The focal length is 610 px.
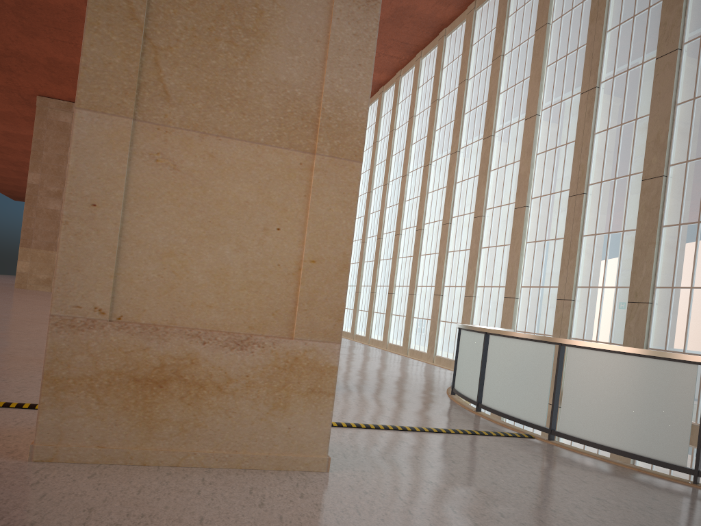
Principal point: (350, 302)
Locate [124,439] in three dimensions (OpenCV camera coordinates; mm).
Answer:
(-2321, 1405, 6232)

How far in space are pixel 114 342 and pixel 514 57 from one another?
78.3ft

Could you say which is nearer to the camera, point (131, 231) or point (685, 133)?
point (131, 231)

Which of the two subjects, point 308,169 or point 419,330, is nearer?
point 308,169

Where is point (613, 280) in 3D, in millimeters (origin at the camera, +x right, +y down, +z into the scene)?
(7897, -668, 18175)

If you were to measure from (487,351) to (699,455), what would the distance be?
15.9ft

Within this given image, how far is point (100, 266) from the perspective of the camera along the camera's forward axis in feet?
20.1

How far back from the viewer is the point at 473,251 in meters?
26.6

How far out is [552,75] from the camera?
22512 millimetres

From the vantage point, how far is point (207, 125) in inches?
252

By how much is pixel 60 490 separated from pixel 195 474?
51.6 inches

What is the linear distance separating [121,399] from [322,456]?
2.25 m

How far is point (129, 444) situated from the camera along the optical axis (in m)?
6.25

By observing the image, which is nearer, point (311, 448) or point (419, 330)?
point (311, 448)

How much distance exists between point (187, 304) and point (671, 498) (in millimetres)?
6269

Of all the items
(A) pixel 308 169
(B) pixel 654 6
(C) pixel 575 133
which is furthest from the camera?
(C) pixel 575 133

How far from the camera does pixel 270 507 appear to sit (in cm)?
548

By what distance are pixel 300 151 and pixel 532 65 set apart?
20074 mm

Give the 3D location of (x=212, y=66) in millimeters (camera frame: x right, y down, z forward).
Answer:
(-1459, -2494, 6406)

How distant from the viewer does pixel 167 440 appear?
6353 millimetres

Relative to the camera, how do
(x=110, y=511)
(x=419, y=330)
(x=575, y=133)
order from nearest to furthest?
(x=110, y=511) → (x=575, y=133) → (x=419, y=330)

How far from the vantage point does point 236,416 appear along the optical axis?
655 cm

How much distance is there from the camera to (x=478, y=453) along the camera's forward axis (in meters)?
8.71
